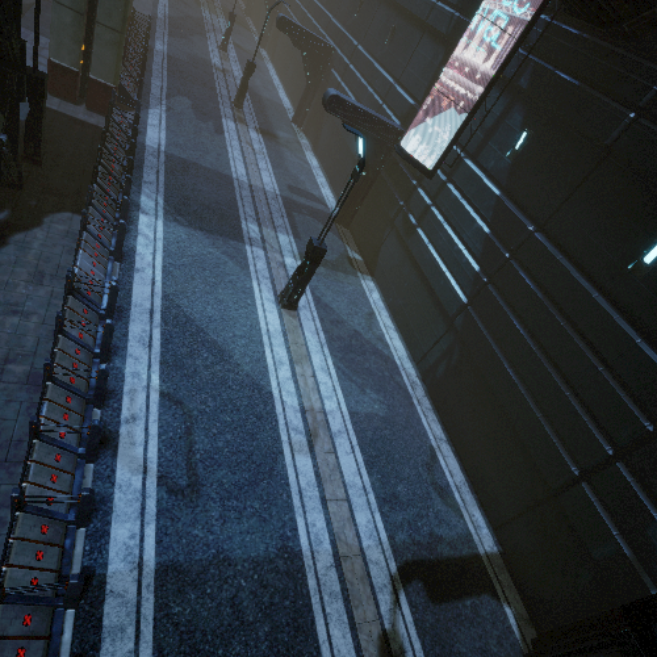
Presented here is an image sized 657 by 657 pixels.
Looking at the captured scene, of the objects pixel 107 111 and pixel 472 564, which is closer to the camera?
pixel 472 564

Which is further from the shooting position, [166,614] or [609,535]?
[609,535]

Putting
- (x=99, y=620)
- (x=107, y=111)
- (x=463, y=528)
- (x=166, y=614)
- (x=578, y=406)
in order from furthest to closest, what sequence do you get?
1. (x=107, y=111)
2. (x=463, y=528)
3. (x=578, y=406)
4. (x=166, y=614)
5. (x=99, y=620)

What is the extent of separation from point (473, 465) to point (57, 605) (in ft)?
33.9

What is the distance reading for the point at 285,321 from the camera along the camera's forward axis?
1341cm

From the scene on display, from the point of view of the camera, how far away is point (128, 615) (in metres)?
6.26

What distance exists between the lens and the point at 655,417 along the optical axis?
8305 millimetres

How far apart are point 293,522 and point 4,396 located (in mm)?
6012

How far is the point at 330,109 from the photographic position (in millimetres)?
17046

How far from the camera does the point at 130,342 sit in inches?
396

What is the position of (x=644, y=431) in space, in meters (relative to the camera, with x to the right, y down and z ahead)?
(6.55, 2.16, 8.40)

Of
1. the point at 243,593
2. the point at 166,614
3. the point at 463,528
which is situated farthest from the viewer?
the point at 463,528

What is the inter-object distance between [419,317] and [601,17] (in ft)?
29.9

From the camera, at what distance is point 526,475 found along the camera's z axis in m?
10.6

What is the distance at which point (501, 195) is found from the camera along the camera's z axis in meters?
13.1

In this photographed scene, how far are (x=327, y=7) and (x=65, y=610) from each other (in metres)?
34.8

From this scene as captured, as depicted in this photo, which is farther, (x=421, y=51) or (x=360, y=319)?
(x=421, y=51)

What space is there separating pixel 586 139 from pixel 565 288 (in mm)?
3998

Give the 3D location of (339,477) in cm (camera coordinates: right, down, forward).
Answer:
(28, 366, 997)

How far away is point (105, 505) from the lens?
286 inches

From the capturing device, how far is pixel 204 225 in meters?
15.2

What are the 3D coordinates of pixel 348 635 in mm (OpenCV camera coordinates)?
(386, 5805, 7496)

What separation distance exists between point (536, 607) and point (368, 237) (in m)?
15.2
